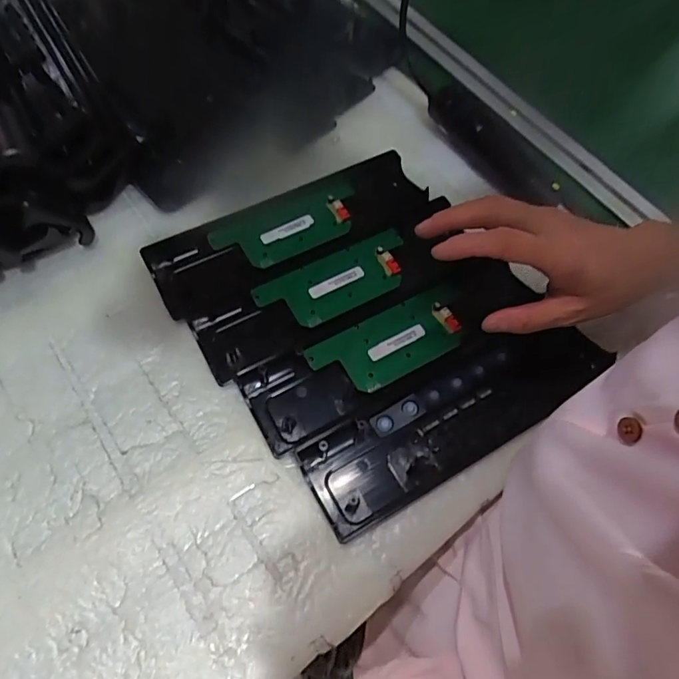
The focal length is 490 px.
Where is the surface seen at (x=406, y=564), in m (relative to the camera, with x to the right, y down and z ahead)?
(0.044, 0.148, 0.323)

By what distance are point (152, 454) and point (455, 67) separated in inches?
20.17

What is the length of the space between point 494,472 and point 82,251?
0.373m

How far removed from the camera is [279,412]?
361 millimetres

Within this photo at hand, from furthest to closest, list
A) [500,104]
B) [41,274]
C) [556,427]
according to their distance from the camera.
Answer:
[500,104], [41,274], [556,427]

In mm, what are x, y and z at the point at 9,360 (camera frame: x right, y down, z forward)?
(-251, 16, 373)

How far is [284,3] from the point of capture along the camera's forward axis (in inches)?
21.94

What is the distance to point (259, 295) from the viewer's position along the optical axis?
1.298 ft

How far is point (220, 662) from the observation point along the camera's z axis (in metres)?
0.293

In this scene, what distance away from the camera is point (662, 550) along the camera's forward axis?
167 mm

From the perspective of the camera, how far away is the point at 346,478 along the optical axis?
13.40 inches

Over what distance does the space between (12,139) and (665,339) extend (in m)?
0.416

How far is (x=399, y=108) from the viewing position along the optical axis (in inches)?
20.07

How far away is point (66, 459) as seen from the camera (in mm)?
340

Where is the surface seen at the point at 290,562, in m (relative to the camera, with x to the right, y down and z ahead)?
(-0.032, 0.145, 0.318)

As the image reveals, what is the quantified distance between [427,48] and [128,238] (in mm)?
396

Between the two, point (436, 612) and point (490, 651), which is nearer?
point (490, 651)

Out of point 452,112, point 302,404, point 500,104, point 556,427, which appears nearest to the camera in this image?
point 556,427

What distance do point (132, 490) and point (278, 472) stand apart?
0.326ft

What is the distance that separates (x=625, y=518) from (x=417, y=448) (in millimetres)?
175

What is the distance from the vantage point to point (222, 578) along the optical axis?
31.4cm

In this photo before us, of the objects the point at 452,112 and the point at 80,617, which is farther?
the point at 452,112

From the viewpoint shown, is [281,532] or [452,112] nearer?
[281,532]
